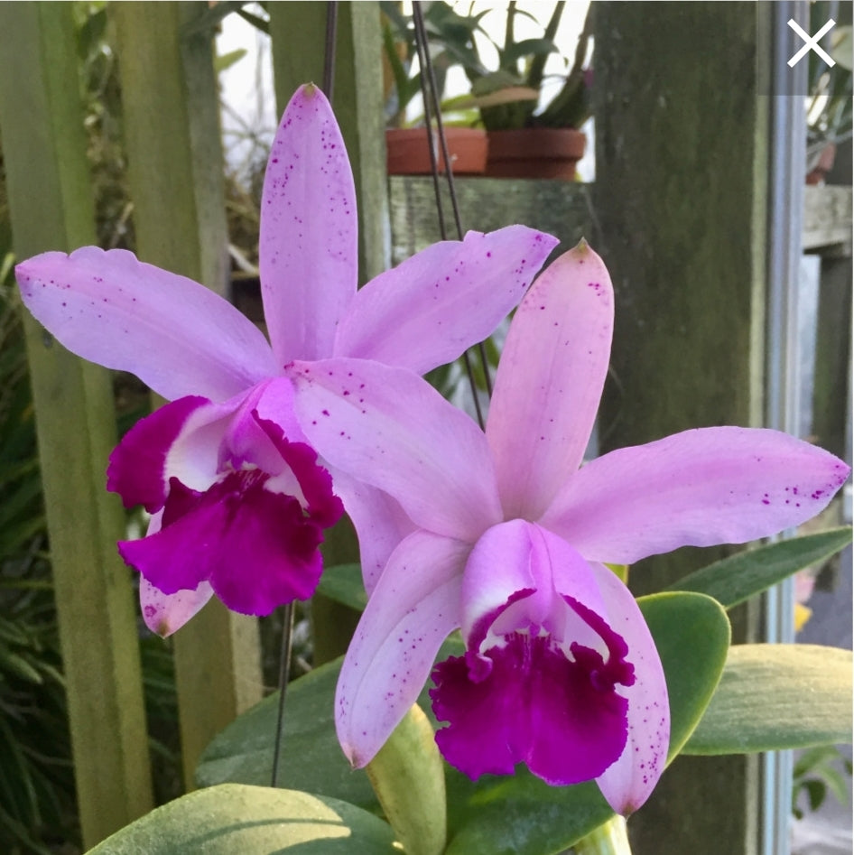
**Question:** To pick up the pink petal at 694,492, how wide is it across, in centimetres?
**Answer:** roughly 2.2 cm

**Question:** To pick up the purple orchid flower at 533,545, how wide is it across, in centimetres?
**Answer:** roughly 10.3 cm

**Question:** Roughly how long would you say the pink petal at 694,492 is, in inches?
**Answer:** roughly 2.4 in

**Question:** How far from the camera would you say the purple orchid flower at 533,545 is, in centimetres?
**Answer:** roughly 23.1 cm

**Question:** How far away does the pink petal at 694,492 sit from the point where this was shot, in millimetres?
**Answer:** roughly 233 mm

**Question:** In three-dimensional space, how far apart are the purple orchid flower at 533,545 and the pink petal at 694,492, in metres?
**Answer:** roughly 0.033 m

